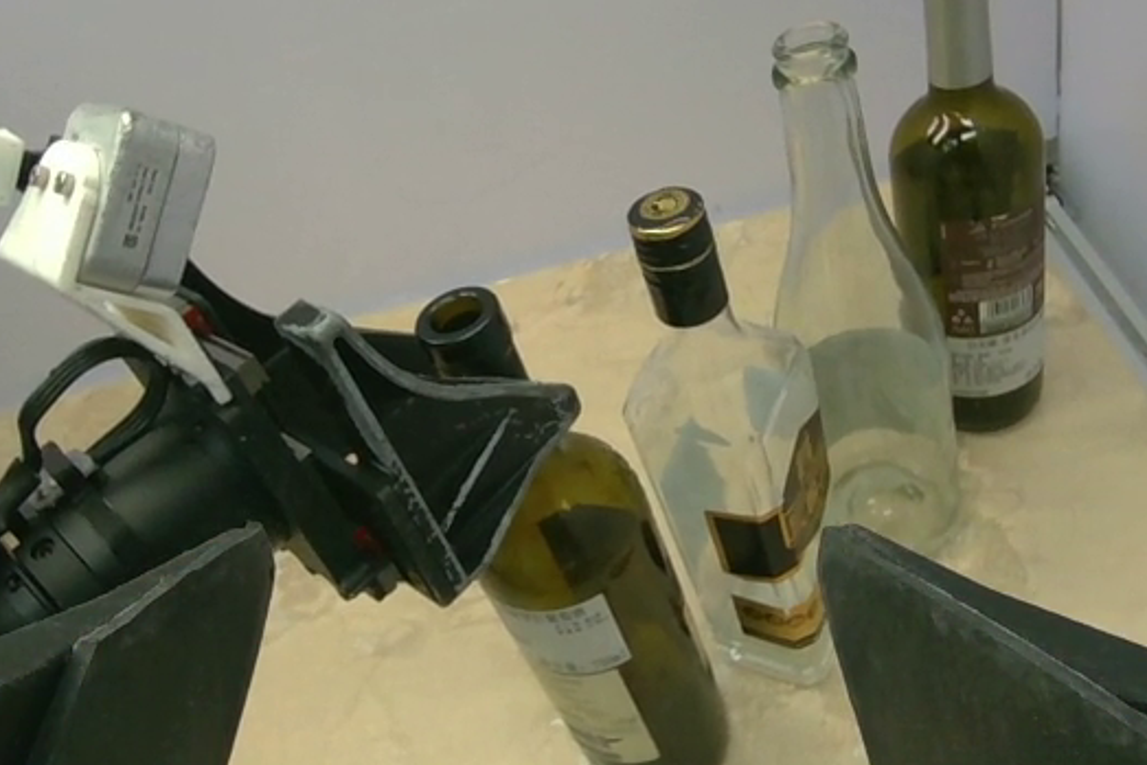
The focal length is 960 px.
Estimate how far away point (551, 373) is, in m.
0.729
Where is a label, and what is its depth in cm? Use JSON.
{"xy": [990, 248], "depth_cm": 47.9}
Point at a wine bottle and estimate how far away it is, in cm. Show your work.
Position in the image: (963, 141)
Endpoints: (893, 178), (1042, 178)
Size in the image = 1042 - 893 = 149 px
Actual size: about 7.0 cm
Depth = focal length * actual size / size in the image = 960 * 7.0 / 149 = 45.1 cm
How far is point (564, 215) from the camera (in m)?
0.816
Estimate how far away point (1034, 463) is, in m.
0.541
